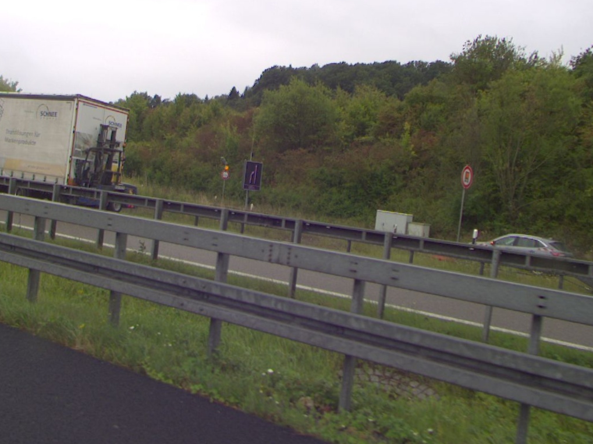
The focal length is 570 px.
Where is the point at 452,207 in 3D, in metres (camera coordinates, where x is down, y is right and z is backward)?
(-0.93, 9.51, -36.55)

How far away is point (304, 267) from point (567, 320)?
1899 millimetres

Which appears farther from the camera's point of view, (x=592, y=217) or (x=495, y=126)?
(x=495, y=126)

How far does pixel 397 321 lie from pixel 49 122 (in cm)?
1582

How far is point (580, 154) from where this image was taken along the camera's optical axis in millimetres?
36825

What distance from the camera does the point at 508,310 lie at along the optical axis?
4.15m

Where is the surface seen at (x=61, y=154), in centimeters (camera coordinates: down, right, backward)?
(-221, -802, -1889)

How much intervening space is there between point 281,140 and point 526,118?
94.1ft

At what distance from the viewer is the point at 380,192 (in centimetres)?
4342

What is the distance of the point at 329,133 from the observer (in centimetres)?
5743

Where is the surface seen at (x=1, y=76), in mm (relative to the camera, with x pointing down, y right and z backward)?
(-11080, -23308, -43002)

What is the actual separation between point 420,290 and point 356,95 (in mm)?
56126

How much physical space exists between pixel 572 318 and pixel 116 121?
1785 cm

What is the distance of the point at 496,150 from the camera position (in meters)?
36.3

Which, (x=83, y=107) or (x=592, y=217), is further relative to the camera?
(x=592, y=217)

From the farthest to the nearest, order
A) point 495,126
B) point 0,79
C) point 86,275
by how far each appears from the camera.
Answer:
point 0,79 > point 495,126 > point 86,275

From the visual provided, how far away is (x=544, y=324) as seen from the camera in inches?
163

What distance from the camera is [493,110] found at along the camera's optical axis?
119 ft

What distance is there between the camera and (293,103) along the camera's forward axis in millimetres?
58104

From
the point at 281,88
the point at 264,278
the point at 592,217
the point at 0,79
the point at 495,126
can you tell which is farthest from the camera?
the point at 281,88

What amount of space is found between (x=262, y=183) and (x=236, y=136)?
13.0 meters

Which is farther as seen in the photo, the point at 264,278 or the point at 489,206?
the point at 489,206

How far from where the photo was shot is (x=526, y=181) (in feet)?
114
